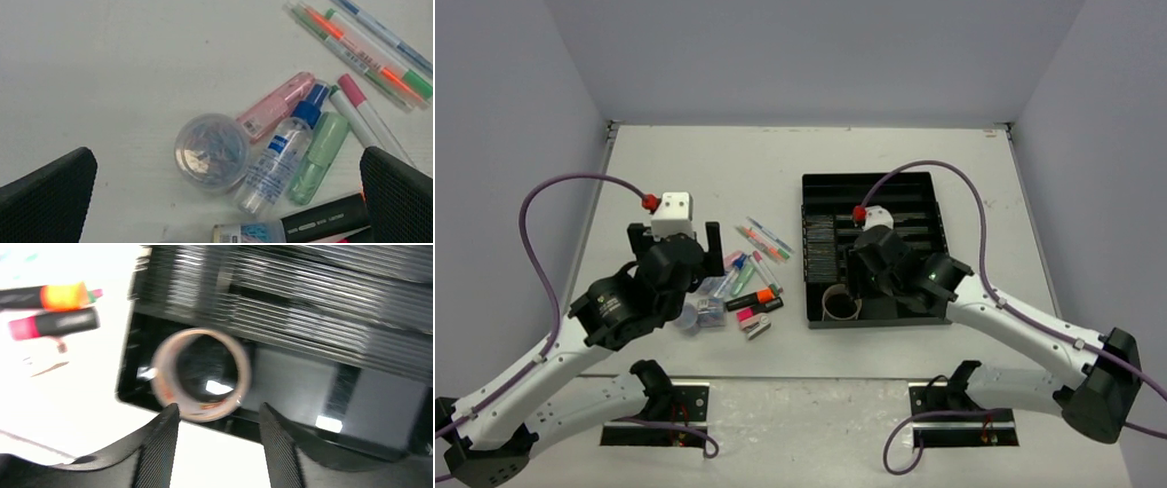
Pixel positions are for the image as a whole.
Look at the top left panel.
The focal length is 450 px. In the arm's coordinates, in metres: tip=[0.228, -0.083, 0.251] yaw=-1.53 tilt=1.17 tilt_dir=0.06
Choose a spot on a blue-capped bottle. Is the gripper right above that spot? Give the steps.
Blue-capped bottle: at (280, 152)
Spot straight below the gripper: (242, 225)
Gap right in the picture ≈ 0.030 m
Gap up in the picture ≈ 0.060 m
Picture right, in the arm's axes = (cos(yaw), sin(yaw)) = (cos(-1.53), sin(-1.53)) = (0.041, -0.999)
Picture up, in the arm's axes = (-sin(yaw), cos(yaw)) = (0.999, 0.041)
Move = gap right · picture right + gap up · picture up = 0.030 · (0.041, -0.999) + 0.060 · (0.999, 0.041) = (0.061, -0.028) m
Goal = tip + move = (0.228, -0.083) + (0.061, -0.028) = (0.289, -0.111) m
Length of the move = √(0.061² + (-0.028)²) = 0.067 m
Lined up (within 0.02 m)? 0.067 ≥ 0.02, so no
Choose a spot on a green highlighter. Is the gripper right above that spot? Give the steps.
Green highlighter: at (316, 159)
Spot straight below the gripper: (242, 225)
Gap right in the picture ≈ 0.062 m
Gap up in the picture ≈ 0.058 m
Picture right, in the arm's axes = (cos(yaw), sin(yaw)) = (cos(-1.53), sin(-1.53)) = (0.041, -0.999)
Picture up, in the arm's axes = (-sin(yaw), cos(yaw)) = (0.999, 0.041)
Move = gap right · picture right + gap up · picture up = 0.062 · (0.041, -0.999) + 0.058 · (0.999, 0.041) = (0.060, -0.060) m
Goal = tip + move = (0.228, -0.083) + (0.060, -0.060) = (0.288, -0.143) m
Length of the move = √(0.060² + (-0.060)²) = 0.085 m
Lined up (within 0.02 m)? 0.085 ≥ 0.02, so no
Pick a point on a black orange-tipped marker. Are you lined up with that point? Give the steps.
Black orange-tipped marker: at (325, 221)
Spot straight below the gripper: (242, 225)
Gap right in the picture ≈ 0.067 m
Gap up in the picture ≈ 0.005 m
Picture right, in the arm's axes = (cos(yaw), sin(yaw)) = (cos(-1.53), sin(-1.53)) = (0.041, -0.999)
Picture up, in the arm's axes = (-sin(yaw), cos(yaw)) = (0.999, 0.041)
Move = gap right · picture right + gap up · picture up = 0.067 · (0.041, -0.999) + 0.005 · (0.999, 0.041) = (0.008, -0.067) m
Goal = tip + move = (0.228, -0.083) + (0.008, -0.067) = (0.236, -0.150) m
Length of the move = √(0.008² + (-0.067)²) = 0.067 m
Lined up (within 0.02 m)? 0.067 ≥ 0.02, so no
